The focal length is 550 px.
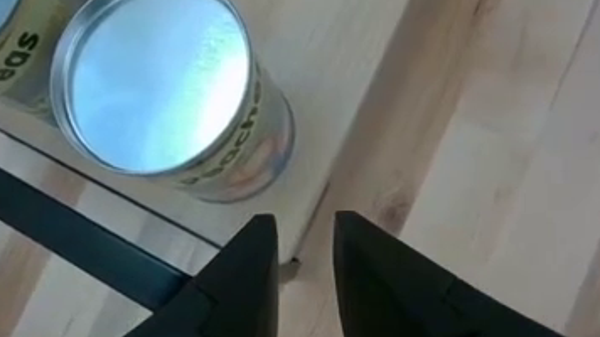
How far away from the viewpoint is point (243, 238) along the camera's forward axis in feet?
0.304

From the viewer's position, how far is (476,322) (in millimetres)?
66

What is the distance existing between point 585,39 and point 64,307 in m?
0.322

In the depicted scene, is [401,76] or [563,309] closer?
[563,309]

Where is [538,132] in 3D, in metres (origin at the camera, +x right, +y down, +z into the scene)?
(0.122, -0.019, 0.292)

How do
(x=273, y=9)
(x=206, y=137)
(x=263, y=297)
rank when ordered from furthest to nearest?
(x=273, y=9)
(x=206, y=137)
(x=263, y=297)

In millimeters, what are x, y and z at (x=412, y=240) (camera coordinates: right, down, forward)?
(57, 37, 291)

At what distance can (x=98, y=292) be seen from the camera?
1.004 ft

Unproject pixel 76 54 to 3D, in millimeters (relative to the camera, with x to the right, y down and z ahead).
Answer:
(-75, -38, 174)

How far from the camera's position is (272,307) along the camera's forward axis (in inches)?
3.15

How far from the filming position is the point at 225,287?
0.240 feet

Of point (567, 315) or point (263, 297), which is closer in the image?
point (263, 297)

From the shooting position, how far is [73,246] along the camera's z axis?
0.399 ft

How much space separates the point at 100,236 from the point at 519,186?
0.230 meters

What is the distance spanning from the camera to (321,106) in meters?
0.261

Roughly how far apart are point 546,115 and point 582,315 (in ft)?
0.328

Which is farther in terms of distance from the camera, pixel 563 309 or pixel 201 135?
pixel 563 309

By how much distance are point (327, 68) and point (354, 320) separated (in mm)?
186

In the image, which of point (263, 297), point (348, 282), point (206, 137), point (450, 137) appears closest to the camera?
point (263, 297)

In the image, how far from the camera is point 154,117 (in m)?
0.168

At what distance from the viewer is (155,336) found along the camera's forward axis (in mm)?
60

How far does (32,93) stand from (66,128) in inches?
2.26

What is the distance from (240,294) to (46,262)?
0.283 m
